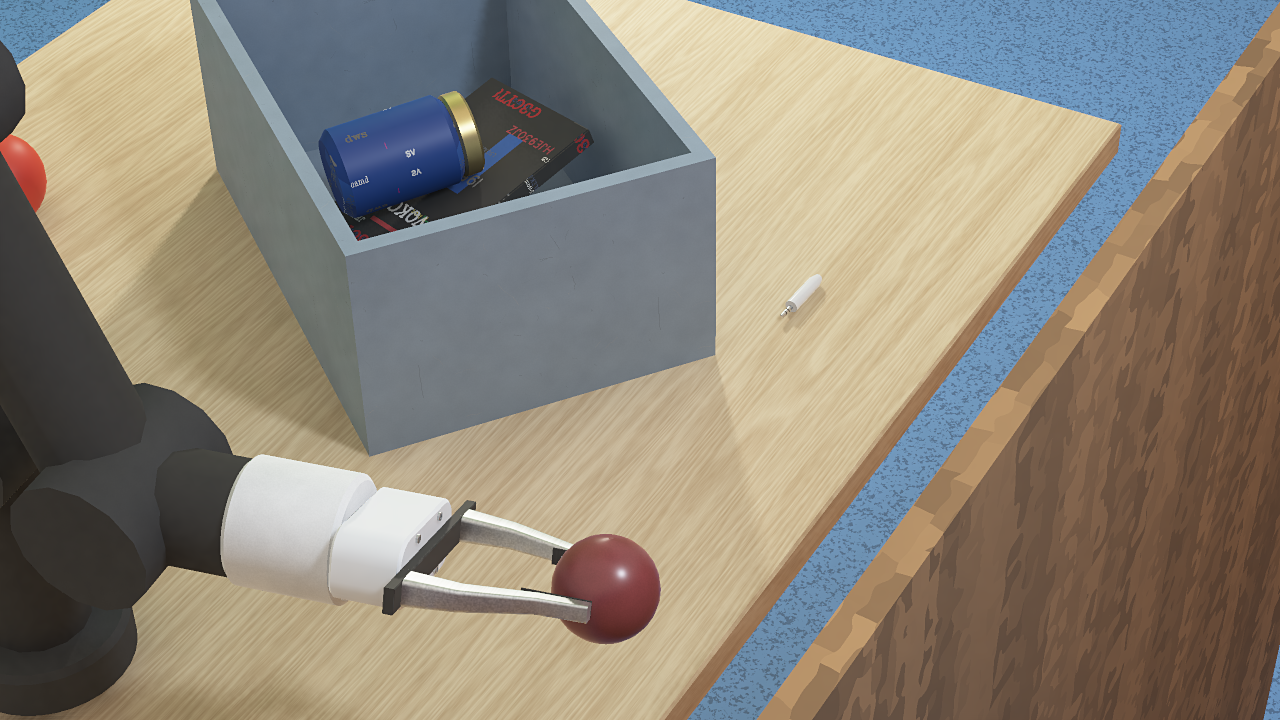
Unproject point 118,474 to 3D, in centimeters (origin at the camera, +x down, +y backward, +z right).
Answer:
(6.0, -123.6, -27.2)

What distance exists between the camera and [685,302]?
1.647 m

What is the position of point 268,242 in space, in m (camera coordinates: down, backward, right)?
(-0.087, -1.752, -0.275)

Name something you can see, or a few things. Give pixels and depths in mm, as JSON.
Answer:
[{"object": "jar", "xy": [401, 153], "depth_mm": 1655}, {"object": "plug", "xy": [802, 294], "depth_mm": 1727}]

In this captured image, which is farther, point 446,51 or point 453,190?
point 446,51

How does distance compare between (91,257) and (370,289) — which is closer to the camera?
(370,289)

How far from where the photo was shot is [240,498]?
4.040 ft

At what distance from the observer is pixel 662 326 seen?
165.2 centimetres

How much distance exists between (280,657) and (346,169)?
36.4 centimetres

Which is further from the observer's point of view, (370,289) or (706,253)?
(706,253)

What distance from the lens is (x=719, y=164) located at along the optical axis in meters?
1.874

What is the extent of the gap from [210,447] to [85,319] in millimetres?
97

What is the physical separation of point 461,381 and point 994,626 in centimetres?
51.9

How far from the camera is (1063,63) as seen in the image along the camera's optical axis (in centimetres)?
329.8

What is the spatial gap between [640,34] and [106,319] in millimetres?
549

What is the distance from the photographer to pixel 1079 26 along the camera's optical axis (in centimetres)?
337.3

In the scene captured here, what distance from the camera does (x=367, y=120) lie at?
65.62 inches

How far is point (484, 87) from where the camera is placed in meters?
1.783
